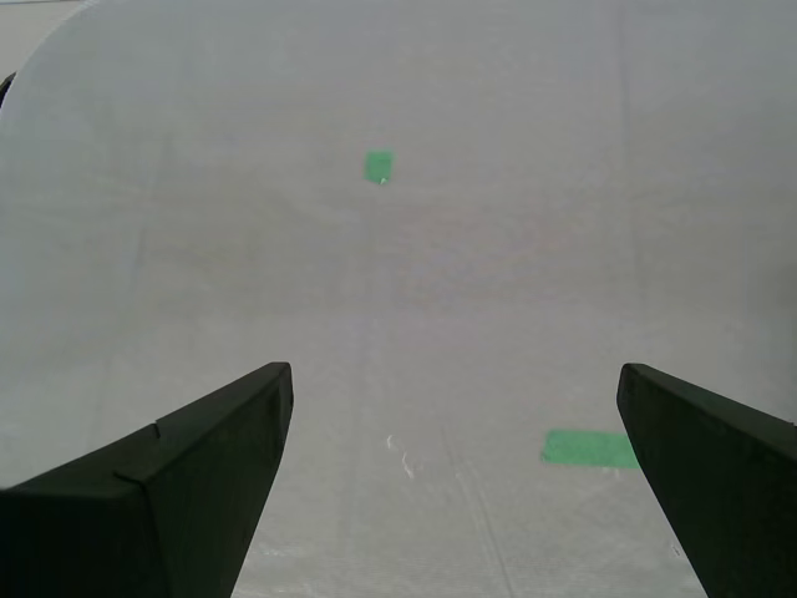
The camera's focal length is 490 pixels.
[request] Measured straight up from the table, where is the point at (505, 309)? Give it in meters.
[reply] It's 0.000 m up.
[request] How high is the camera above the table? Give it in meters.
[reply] It's 0.295 m up.
